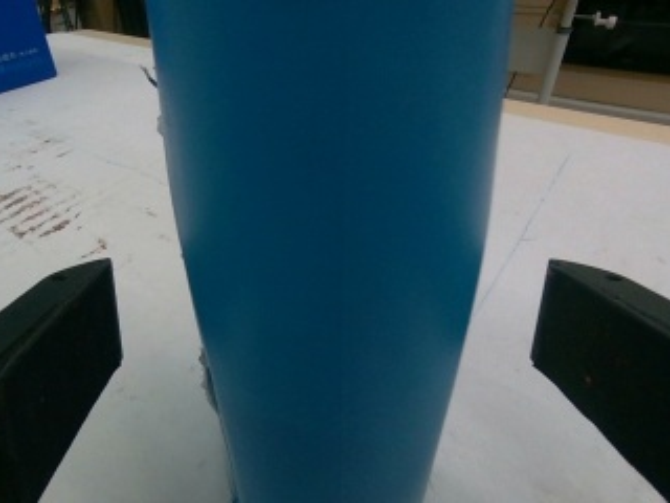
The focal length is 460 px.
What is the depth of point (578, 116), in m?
0.315
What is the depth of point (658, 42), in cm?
172.8
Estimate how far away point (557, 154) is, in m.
0.266
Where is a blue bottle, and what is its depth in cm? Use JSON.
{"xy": [329, 99], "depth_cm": 4.4}
